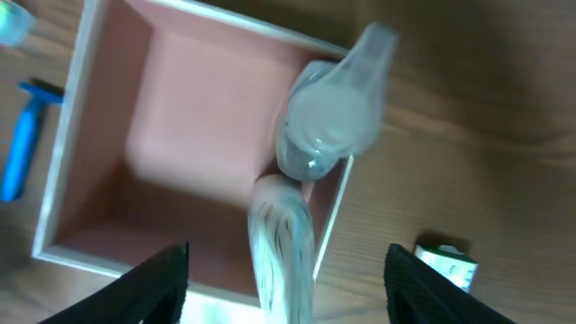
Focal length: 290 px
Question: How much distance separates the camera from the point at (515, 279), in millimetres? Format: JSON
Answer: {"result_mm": 316}

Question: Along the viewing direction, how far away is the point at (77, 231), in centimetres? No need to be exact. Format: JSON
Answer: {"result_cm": 23}

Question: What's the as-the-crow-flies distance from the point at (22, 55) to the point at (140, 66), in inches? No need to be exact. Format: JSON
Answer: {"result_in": 4}

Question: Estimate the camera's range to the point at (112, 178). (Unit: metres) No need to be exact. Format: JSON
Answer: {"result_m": 0.27}

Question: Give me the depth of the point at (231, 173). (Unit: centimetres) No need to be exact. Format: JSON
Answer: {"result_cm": 29}

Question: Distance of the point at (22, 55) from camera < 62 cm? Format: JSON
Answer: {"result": true}

